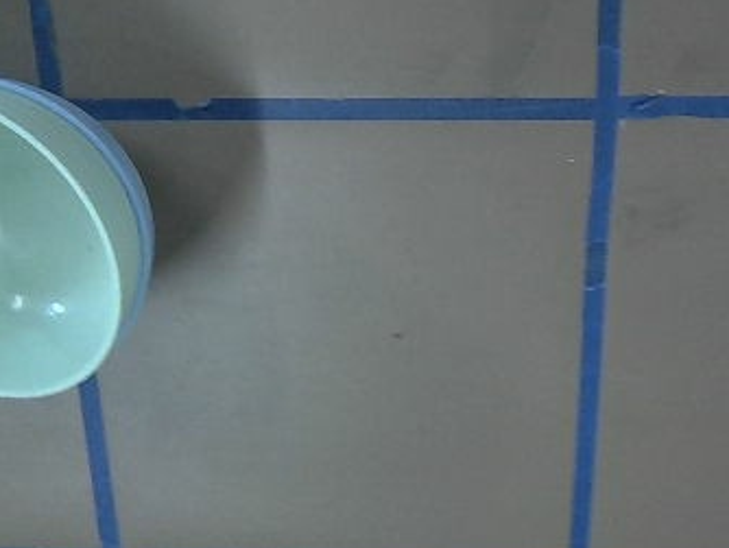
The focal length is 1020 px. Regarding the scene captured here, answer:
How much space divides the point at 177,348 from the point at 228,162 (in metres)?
0.098

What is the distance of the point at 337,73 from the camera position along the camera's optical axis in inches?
17.70

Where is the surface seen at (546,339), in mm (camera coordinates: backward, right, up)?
(-480, 87, -31)

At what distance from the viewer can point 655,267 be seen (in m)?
0.461

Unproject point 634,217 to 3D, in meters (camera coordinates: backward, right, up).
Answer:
(-0.455, 0.123, 0.026)

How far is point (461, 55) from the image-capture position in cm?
44.0

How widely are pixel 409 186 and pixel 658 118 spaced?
0.115 metres

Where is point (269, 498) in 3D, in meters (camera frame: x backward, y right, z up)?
(-0.527, -0.049, -0.116)

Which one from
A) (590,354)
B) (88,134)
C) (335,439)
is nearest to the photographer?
(88,134)

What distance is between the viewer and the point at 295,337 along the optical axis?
49.5 centimetres

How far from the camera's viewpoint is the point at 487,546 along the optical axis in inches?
20.55

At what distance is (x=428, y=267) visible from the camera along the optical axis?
1.557 ft

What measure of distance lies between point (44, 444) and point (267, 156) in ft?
0.640

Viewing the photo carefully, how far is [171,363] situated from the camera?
1.667ft

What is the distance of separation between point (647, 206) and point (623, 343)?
0.068 meters

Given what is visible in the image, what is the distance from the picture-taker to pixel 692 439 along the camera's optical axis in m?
0.488

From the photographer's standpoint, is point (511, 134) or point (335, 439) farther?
point (335, 439)

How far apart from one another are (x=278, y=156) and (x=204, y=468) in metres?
0.169

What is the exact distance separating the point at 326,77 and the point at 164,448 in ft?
0.681

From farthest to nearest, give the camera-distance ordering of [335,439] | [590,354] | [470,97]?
1. [335,439]
2. [590,354]
3. [470,97]

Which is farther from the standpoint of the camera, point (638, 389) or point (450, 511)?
point (450, 511)

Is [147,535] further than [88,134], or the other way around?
[147,535]

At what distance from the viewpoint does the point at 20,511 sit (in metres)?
0.546
